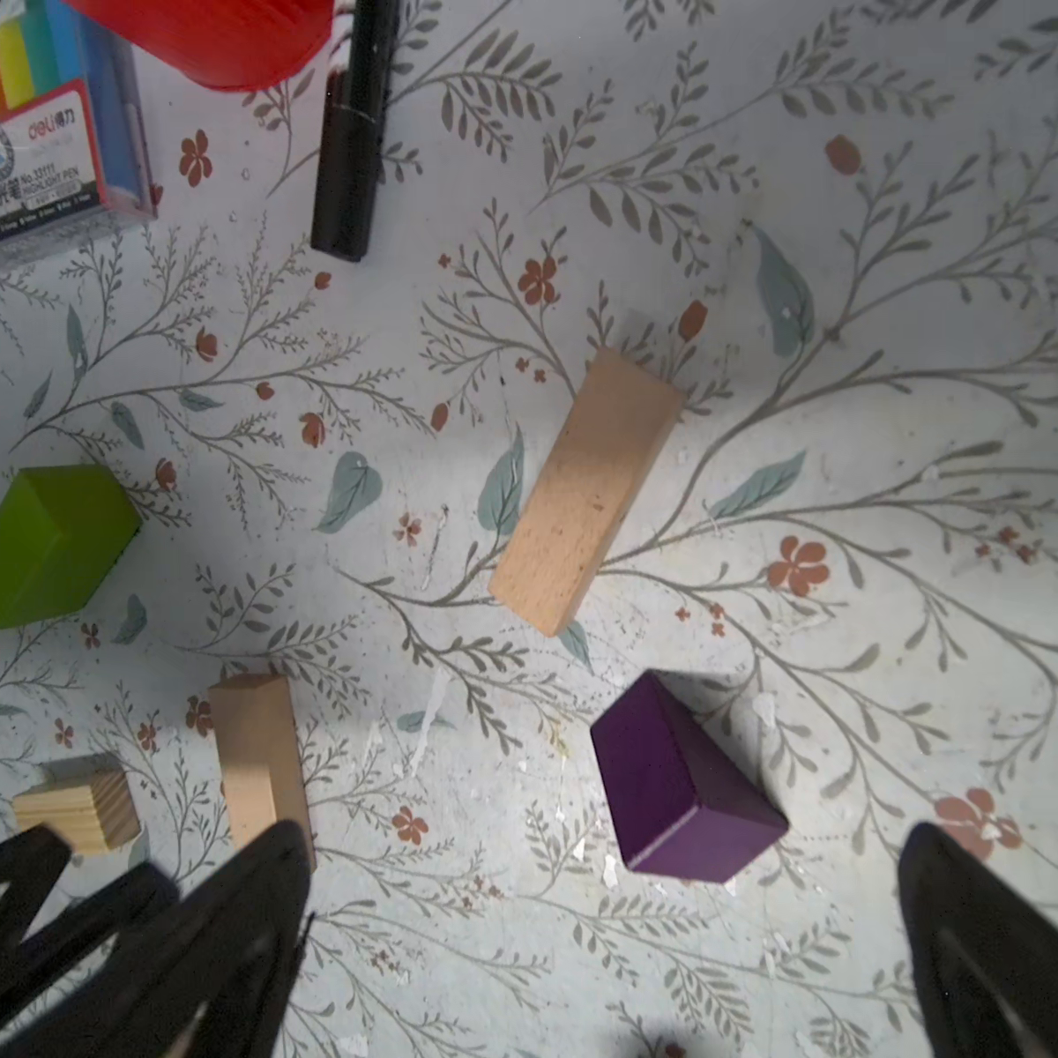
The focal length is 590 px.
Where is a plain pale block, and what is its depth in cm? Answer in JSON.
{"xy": [85, 806], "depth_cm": 25.5}
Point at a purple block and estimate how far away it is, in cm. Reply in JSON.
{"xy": [697, 821], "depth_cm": 15.0}
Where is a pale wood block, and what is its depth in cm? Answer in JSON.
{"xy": [627, 409], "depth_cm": 15.6}
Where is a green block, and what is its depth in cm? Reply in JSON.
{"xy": [63, 526], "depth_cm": 21.8}
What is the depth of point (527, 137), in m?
0.171
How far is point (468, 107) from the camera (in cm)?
17.6
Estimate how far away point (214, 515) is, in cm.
22.9
